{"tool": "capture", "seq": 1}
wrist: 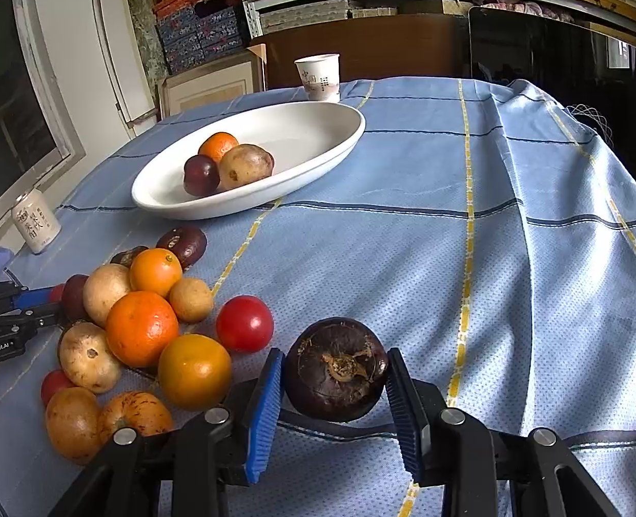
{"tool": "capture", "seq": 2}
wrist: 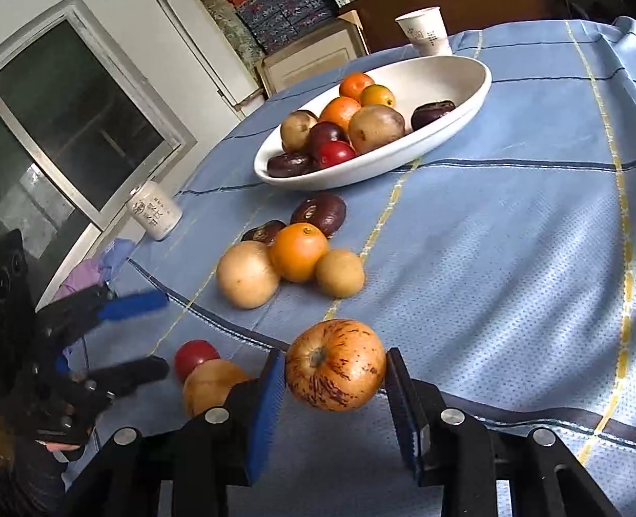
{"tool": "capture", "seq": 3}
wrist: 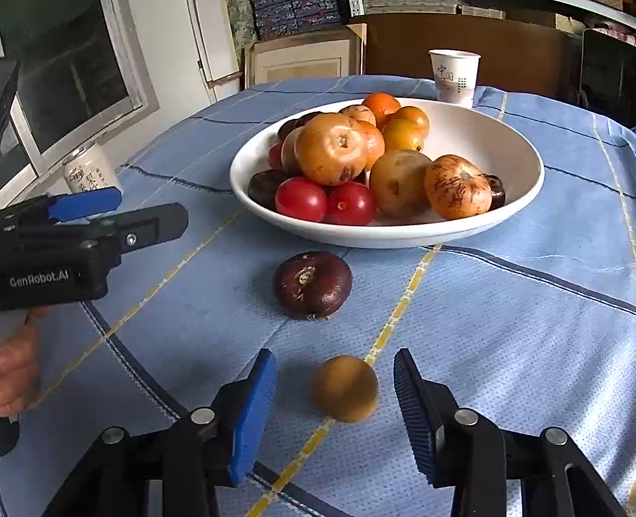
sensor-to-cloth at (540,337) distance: 13.2 cm
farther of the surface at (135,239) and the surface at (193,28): The surface at (193,28)
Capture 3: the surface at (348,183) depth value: 18.8 cm
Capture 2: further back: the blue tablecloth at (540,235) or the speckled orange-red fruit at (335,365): The blue tablecloth
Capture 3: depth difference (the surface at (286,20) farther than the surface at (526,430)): 116.6 cm
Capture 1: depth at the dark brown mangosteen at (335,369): 10.7 cm
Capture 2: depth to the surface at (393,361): 10.8 cm
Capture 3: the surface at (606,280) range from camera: 14.2 cm
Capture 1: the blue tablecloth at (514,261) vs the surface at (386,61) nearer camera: The blue tablecloth at (514,261)
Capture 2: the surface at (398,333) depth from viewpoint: 15.1 cm
